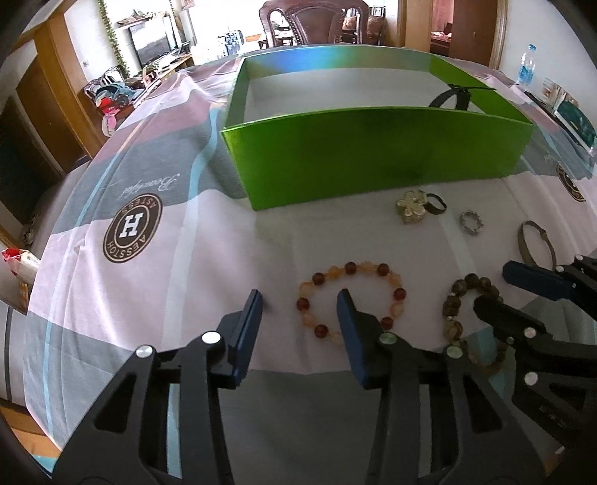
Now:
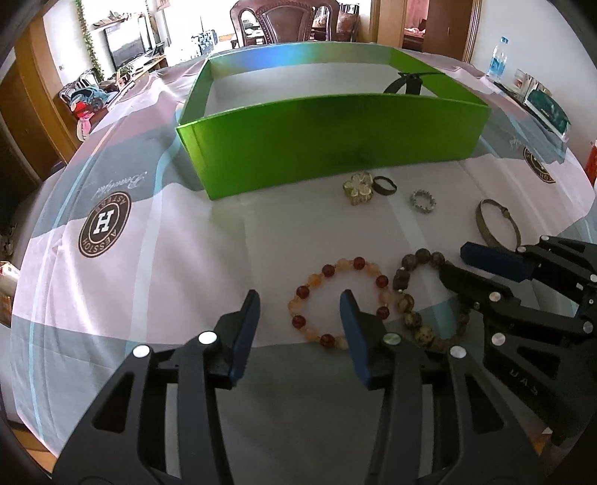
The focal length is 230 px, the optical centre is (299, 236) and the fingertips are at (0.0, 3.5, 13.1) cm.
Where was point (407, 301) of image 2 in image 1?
[456, 328]
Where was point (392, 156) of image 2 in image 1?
[440, 171]
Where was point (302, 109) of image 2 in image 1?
[351, 119]
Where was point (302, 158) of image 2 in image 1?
[351, 171]
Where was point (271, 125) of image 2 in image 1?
[320, 134]
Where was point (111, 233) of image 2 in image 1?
[140, 238]
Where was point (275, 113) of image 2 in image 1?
[324, 123]
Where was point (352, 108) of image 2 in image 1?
[401, 121]
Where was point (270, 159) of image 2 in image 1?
[322, 171]
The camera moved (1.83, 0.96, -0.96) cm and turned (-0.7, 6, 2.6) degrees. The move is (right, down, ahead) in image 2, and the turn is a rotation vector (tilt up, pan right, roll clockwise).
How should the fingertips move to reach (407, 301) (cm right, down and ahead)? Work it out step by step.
In image 1: (456, 328)
Lens distortion: too large to triangulate
Depth ≈ 12.2 cm
Right of the camera ≈ 6.4 cm
Down from the camera ≈ 3.8 cm
From the fingertips = (right, down, depth) − fingertips = (6.4, 3.8, 12.2) − (0.0, 3.5, 13.1) = (6.4, 0.3, -0.9) cm
Would closing now pinch that exact spot? no
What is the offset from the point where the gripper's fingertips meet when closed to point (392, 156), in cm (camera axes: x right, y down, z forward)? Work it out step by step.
In image 1: (440, 171)
Lens distortion: too large to triangulate
Depth ≈ 17.9 cm
Right of the camera ≈ 8.1 cm
Down from the camera ≈ -7.0 cm
From the fingertips = (right, down, depth) − fingertips = (8.1, -7.0, 17.9) − (0.0, 3.5, 13.1) = (8.1, -10.5, 4.8) cm
Would closing now pinch that exact spot? no
